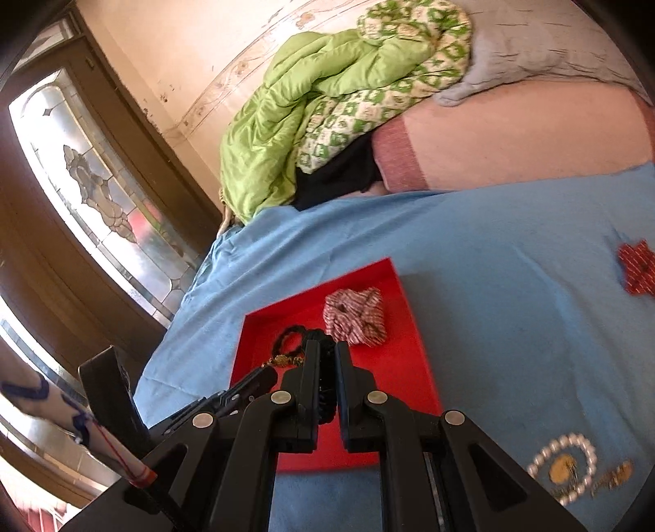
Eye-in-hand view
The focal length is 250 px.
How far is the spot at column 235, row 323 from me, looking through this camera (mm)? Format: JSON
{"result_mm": 428}
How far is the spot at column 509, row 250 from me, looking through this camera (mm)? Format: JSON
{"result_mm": 257}
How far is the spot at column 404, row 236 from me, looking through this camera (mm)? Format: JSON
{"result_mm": 388}
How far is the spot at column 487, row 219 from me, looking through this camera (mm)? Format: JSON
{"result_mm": 313}
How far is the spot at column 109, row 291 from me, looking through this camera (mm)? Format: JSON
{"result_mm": 691}
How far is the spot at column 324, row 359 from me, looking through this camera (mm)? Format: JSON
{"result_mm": 116}
